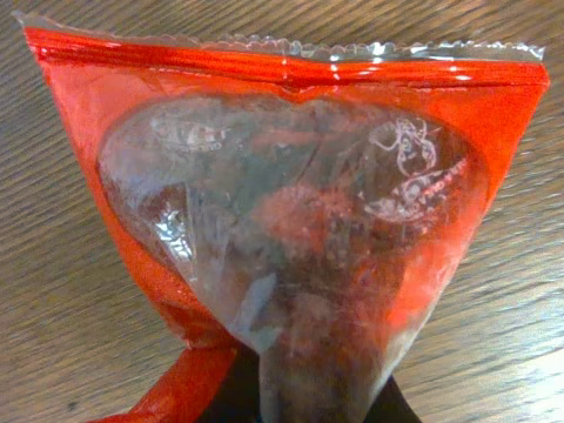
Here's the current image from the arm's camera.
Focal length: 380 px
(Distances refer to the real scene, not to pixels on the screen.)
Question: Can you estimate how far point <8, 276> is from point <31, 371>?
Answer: 0.035 meters

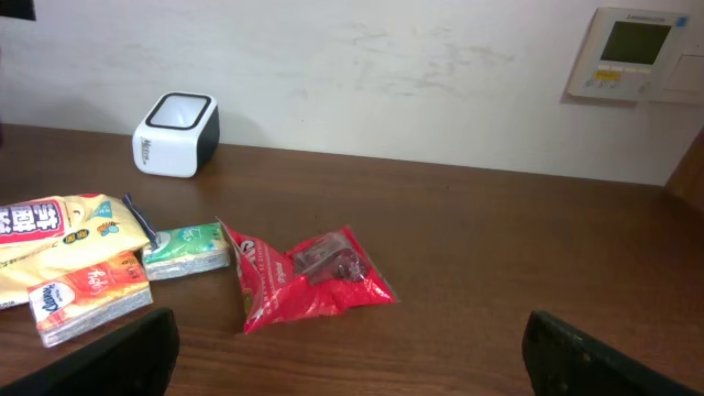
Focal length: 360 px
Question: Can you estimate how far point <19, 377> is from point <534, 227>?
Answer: 0.539 meters

